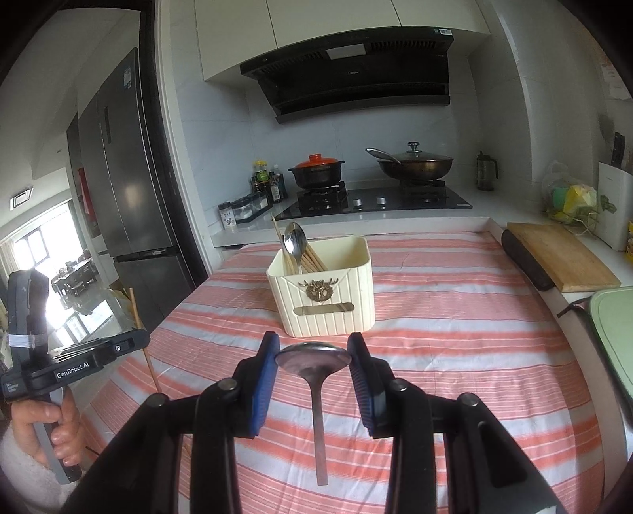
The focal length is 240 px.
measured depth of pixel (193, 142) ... 794 mm
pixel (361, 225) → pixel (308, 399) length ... 574 mm
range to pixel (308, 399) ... 297 mm
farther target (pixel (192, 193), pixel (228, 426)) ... Pixel (192, 193)
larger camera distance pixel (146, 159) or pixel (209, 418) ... Pixel (146, 159)
